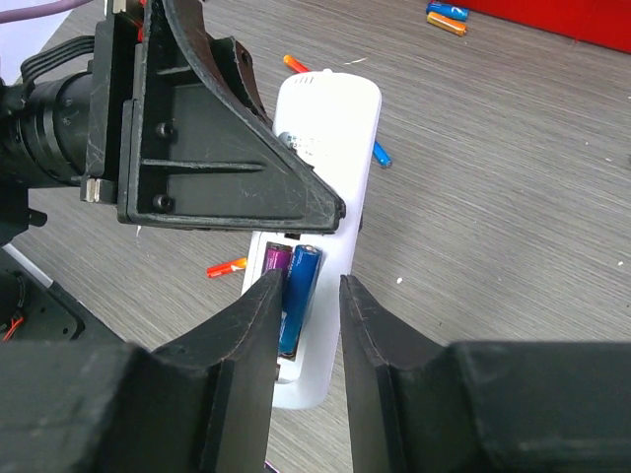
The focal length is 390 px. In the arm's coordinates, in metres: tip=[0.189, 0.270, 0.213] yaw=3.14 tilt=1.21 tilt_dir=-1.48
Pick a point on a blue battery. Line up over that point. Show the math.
Blue battery: at (308, 256)
Spot straight below the gripper: (309, 282)
Offset right in the picture ≈ 0.001 m
Offset up in the picture ≈ 0.009 m
Picture right, in the arm's axes = (cos(yaw), sin(yaw)) = (cos(3.14), sin(3.14)) = (-1.000, 0.002)
Picture up, in the arm's axes = (-sin(yaw), cos(yaw)) = (-0.002, -1.000)
Move = offset right × picture right + offset up × picture up = 0.001 × (-1.000, 0.002) + 0.009 × (-0.002, -1.000) = (-0.001, -0.009) m
Goal = tip + move = (0.189, 0.270) + (-0.001, -0.009) = (0.188, 0.261) m
Length of the move = √((-0.001)² + (-0.009)²) = 0.009 m
Already lined up (within 0.02 m)? 0.009 < 0.02, so yes
